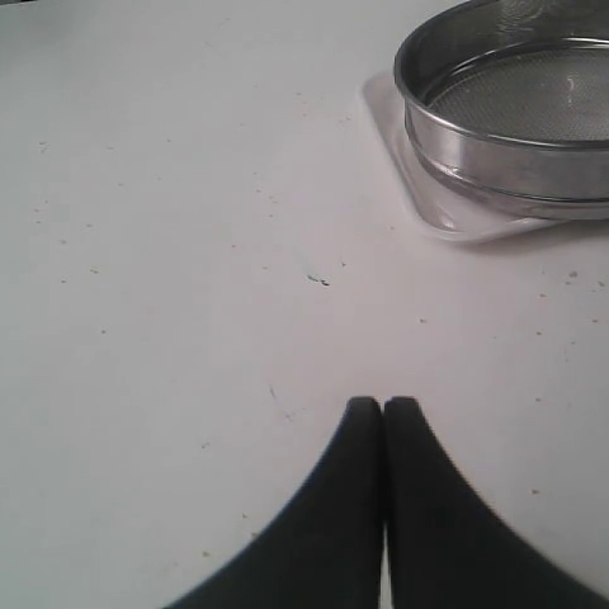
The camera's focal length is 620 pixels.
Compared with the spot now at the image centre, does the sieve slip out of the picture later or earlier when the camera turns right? later
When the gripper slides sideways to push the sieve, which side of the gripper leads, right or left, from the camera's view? right
